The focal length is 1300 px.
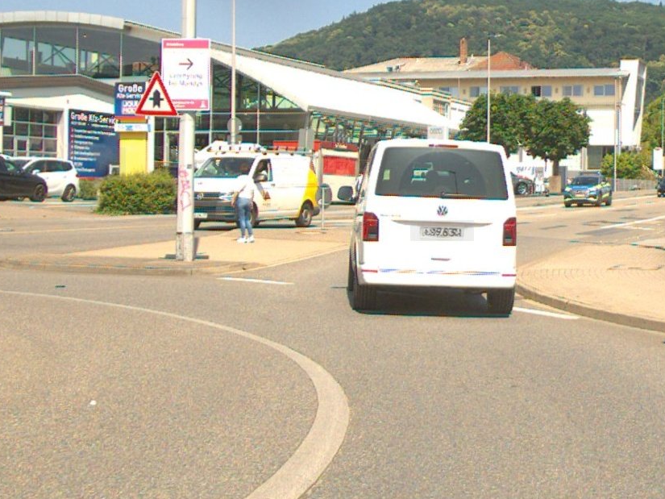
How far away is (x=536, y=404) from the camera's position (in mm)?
8855

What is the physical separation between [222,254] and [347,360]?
614 inches

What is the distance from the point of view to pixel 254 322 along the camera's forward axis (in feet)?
45.1

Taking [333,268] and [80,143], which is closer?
[333,268]

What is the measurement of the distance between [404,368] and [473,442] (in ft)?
9.43

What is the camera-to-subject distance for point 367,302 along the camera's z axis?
49.3 ft

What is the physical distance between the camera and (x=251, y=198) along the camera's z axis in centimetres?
2917

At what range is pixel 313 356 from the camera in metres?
10.9

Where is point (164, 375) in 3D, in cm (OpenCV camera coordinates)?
(-118, 84, 953)

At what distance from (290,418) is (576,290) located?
10.1 m

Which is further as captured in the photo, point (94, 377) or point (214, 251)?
point (214, 251)

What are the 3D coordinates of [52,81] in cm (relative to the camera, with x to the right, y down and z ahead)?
(-1227, -714, 5922)

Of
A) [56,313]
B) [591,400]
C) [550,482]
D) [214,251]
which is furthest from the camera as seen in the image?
[214,251]

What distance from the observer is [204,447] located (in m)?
7.25

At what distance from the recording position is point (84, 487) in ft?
20.8

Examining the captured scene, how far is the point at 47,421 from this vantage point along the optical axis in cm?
788

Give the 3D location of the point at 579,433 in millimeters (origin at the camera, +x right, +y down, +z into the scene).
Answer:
(1496, 1064, 7823)

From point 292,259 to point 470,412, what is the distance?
1677 centimetres

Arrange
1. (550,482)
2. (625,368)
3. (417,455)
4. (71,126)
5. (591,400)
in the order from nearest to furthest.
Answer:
(550,482)
(417,455)
(591,400)
(625,368)
(71,126)

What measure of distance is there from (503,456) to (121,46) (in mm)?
73142

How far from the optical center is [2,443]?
7.17 m

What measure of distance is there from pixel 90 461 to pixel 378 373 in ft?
12.1

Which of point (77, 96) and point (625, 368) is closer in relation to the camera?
point (625, 368)
